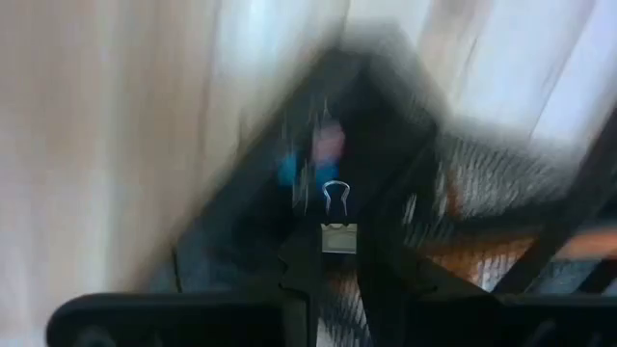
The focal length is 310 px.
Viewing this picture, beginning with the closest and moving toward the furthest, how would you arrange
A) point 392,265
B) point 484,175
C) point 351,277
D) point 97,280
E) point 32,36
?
point 392,265 < point 32,36 < point 97,280 < point 351,277 < point 484,175

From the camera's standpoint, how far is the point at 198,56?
0.415 ft

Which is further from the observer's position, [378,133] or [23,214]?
[378,133]

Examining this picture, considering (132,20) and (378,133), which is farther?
(378,133)

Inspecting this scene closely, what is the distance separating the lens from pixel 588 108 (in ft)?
0.83

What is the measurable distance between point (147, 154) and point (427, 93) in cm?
15.0

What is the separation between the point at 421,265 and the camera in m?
0.07

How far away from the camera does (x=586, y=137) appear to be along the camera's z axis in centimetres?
26.6

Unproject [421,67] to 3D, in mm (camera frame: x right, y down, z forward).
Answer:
(62, -60, 173)

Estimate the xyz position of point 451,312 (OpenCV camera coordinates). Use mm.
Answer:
(21, 21, 47)

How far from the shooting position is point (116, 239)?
0.14 meters

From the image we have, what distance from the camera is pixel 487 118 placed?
208 mm

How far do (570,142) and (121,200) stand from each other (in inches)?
12.78

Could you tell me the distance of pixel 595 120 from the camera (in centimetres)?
26.2

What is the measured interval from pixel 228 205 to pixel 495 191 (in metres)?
0.20

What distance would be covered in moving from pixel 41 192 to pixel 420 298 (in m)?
0.14

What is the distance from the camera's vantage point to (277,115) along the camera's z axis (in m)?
0.15

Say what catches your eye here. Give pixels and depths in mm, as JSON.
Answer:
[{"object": "small binder clip", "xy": [336, 231], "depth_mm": 106}]
